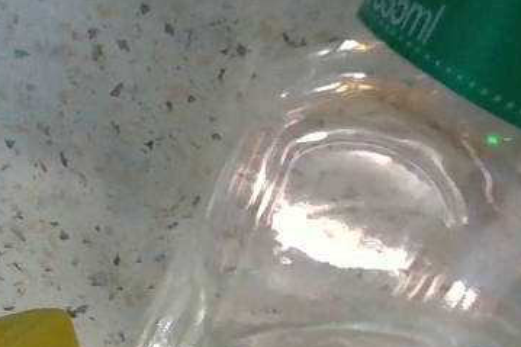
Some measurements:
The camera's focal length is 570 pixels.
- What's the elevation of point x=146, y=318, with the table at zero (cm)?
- roughly 0.0cm
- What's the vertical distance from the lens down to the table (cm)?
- roughly 10.0cm
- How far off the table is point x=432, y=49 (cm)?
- roughly 4.3cm
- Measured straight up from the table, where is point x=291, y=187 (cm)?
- roughly 0.0cm
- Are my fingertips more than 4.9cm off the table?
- no
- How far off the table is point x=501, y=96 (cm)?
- roughly 4.7cm
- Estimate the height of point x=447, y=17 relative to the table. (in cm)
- roughly 4.3cm
